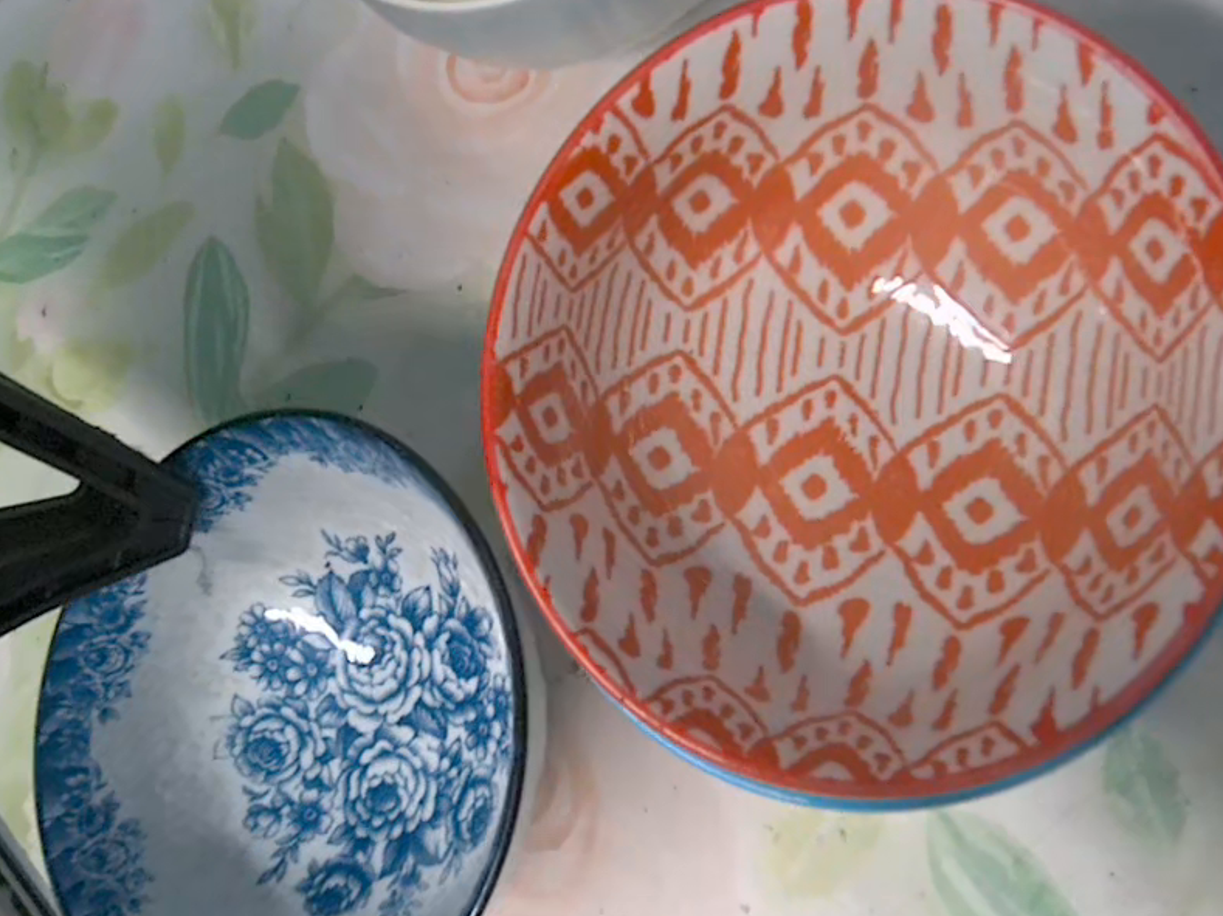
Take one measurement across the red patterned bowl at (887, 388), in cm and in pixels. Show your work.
Real size ≈ 12.4 cm
Opposite edges: (595, 678), (1172, 101)
Apparent size = √((1172 − 595)² + (678 − 101)²) = 816 px
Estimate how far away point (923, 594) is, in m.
0.194
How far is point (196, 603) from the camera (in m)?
0.237
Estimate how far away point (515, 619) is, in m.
0.212
